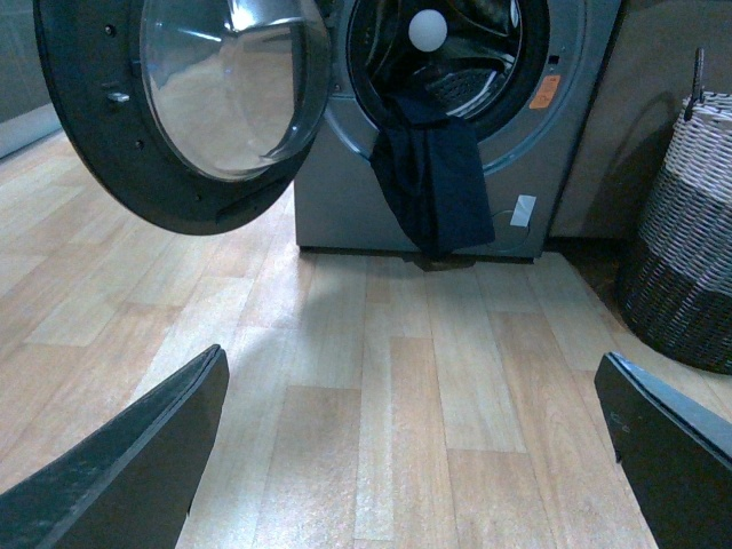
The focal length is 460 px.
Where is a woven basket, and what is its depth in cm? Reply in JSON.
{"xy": [675, 277], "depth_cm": 88.9}
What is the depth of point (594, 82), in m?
0.91
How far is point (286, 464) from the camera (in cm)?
67.7
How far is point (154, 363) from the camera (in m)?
0.82
